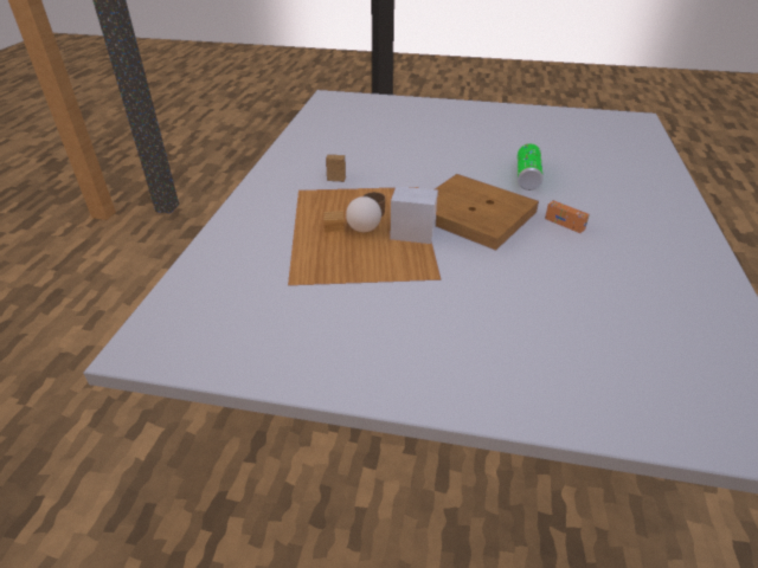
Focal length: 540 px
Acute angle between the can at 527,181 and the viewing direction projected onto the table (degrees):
11 degrees
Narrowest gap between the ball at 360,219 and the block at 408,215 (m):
0.02 meters
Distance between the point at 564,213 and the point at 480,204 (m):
0.16 meters
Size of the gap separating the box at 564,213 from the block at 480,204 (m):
0.02 meters
